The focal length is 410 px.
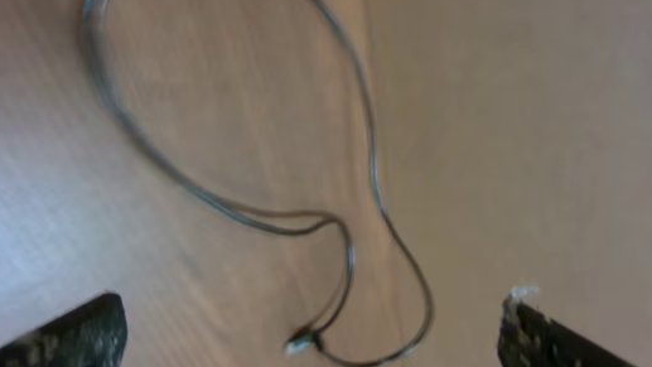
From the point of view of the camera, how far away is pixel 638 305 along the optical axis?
0.393 m

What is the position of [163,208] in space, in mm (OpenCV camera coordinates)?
(-102, 16, 254)

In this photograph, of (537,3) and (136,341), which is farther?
(537,3)

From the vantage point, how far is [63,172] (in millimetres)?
203

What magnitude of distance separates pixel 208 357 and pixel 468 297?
0.336 meters

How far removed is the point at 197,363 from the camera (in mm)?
300

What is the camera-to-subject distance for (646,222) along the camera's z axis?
0.349 meters

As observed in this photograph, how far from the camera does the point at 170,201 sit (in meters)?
0.257

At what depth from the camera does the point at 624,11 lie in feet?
0.929

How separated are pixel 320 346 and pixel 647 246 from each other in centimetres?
31.7

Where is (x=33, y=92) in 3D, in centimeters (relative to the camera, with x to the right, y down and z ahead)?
(-13.7, -4.3, 18.6)

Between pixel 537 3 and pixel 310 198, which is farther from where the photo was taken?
pixel 310 198

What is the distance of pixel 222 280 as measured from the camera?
30.5 centimetres

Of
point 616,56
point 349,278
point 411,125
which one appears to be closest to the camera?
point 616,56

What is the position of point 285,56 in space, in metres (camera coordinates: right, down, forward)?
(-0.032, -0.099, 0.317)

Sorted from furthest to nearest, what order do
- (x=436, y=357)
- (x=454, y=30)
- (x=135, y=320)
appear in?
(x=436, y=357) > (x=454, y=30) > (x=135, y=320)

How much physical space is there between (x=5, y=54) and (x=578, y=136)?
39.1 centimetres

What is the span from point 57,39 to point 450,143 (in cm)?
34.0

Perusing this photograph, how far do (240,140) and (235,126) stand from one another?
1.2 centimetres

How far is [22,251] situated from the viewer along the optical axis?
19.4cm

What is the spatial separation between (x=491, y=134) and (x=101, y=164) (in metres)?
0.325

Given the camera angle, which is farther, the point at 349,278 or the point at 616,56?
the point at 349,278

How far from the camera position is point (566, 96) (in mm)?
332
